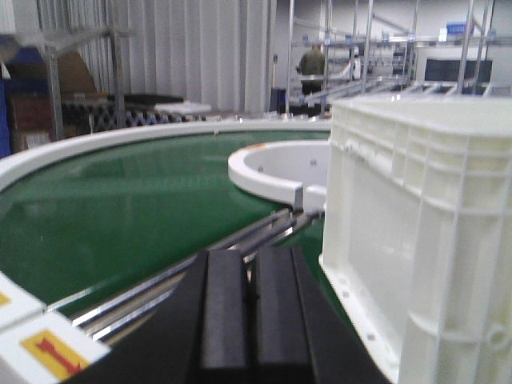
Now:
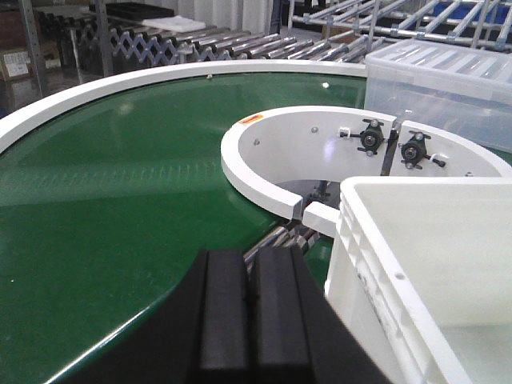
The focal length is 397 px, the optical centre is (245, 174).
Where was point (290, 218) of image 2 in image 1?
[292, 203]
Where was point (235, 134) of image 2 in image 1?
[241, 154]
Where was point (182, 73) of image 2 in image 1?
[191, 129]
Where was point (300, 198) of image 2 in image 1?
[301, 183]
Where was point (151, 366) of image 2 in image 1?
on the gripper
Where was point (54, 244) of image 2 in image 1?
[76, 220]
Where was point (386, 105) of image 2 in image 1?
hidden
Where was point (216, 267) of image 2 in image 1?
on the gripper
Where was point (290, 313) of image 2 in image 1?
on the gripper
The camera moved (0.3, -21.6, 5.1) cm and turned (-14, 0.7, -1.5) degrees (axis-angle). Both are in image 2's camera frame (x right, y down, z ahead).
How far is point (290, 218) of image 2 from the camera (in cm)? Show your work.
In image 1: (292, 203)
Lens distortion: small
Corrected for the turn = (292, 203) rotated by (14, -0.7, 1.5) degrees = (288, 106)
Disparity in y = 106 - 218 = -112 px
Pixels from centre = 106 - 174 = -68 px
Depth = (focal length · move down - pixels from centre · move ahead) / disparity = (397 · (-21.6) - (-68) · 5.1) / (-112) = (-8575.2 - (-346.8)) / (-112) = -8228.4 / (-112) = 73.5 cm
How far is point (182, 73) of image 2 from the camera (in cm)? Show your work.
In image 1: (191, 129)
Lens distortion: small
Corrected for the turn = (191, 129) rotated by (14, -0.7, 1.5) degrees = (185, 24)
Disparity in y = 24 - 73 = -49 px
Pixels from centre = 24 - 174 = -150 px
Depth = (focal length · move down - pixels from centre · move ahead) / disparity = (397 · (-21.6) - (-150) · 5.1) / (-49) = (-8575.2 - (-765)) / (-49) = -7810.2 / (-49) = 159.4 cm
